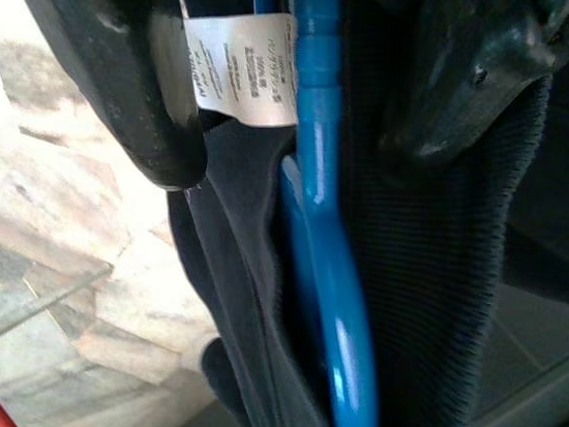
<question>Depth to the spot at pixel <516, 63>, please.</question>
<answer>5.7 cm</answer>
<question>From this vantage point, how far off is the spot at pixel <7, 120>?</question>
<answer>72.2 cm</answer>
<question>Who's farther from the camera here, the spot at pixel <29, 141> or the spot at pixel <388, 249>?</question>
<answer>the spot at pixel <29, 141></answer>
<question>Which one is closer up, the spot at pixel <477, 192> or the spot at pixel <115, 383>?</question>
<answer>the spot at pixel <477, 192></answer>
